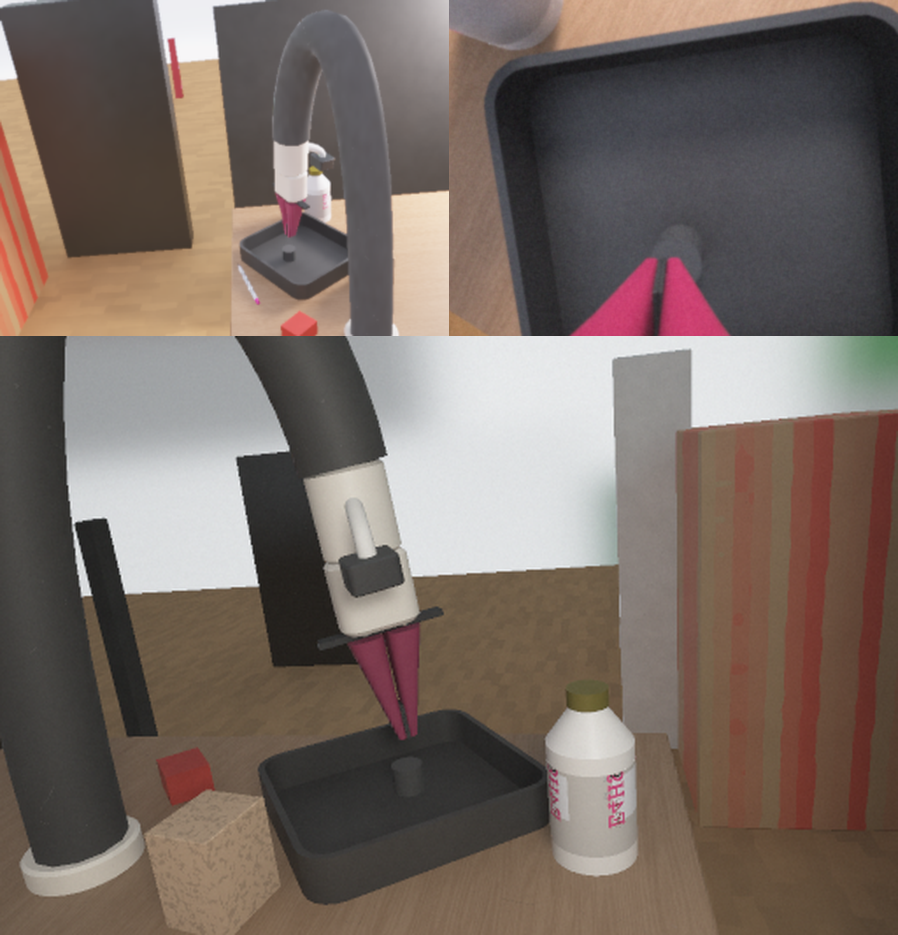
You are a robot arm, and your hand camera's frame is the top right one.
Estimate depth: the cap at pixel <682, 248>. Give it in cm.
18.8 centimeters.

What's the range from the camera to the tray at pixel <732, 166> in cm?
20.5 centimeters.

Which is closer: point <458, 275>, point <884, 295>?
Point <884, 295>.

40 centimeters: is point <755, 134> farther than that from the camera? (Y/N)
N.

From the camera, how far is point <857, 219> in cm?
20.0 centimeters.

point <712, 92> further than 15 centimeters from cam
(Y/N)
Y.

